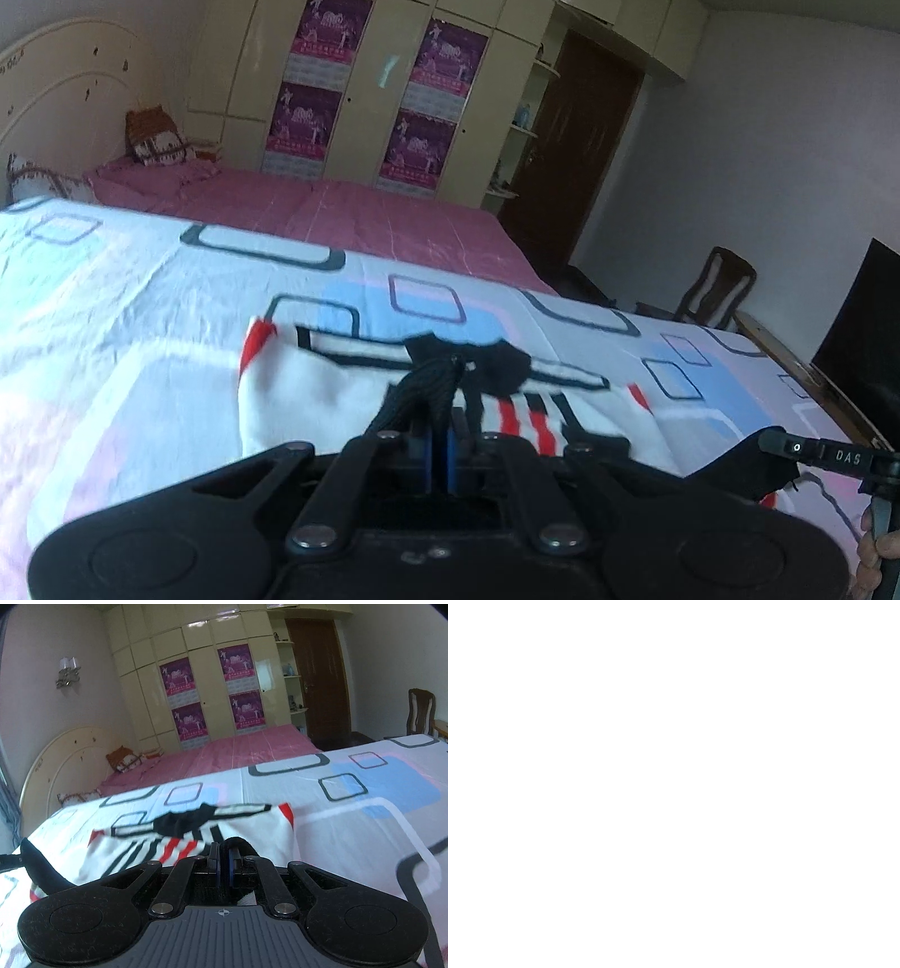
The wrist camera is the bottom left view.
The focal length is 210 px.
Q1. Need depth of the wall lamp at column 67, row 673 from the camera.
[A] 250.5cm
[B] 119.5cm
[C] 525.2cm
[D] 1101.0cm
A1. [B] 119.5cm

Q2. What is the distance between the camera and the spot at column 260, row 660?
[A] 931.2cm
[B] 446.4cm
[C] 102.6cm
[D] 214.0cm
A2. [D] 214.0cm

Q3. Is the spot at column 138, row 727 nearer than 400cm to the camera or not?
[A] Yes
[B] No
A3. [A] Yes

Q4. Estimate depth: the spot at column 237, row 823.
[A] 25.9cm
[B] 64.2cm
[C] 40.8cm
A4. [C] 40.8cm

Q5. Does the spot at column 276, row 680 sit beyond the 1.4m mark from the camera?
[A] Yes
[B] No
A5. [A] Yes

